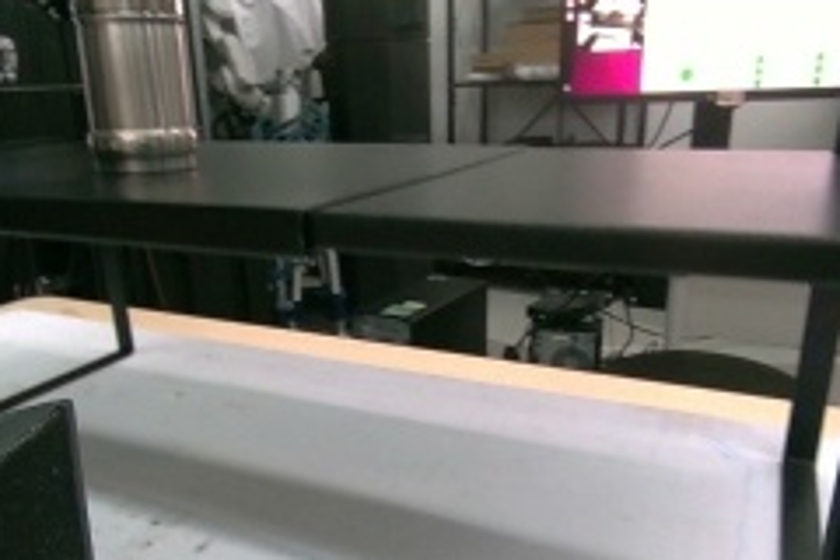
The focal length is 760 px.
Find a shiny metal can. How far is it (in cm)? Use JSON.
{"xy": [131, 12], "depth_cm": 27.1}
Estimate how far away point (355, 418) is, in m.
0.432
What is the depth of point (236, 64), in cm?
262.7
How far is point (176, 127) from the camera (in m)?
0.294
